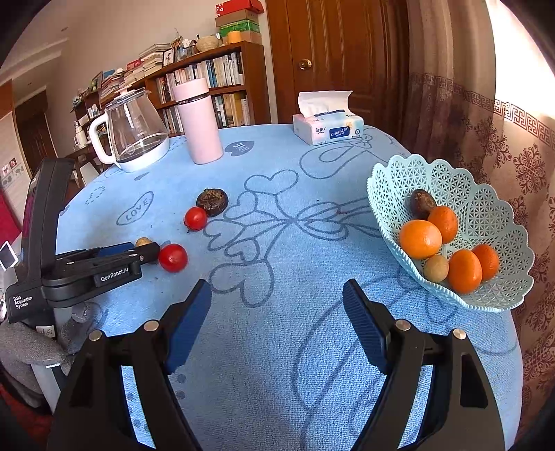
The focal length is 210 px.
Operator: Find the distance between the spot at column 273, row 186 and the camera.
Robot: 11.2 inches
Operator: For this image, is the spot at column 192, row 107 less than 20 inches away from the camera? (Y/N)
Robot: Y
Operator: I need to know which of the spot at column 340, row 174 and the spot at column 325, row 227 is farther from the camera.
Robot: The spot at column 340, row 174
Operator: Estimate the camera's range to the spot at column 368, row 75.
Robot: 34.6 inches
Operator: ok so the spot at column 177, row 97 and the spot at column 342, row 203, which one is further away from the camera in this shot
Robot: The spot at column 177, row 97
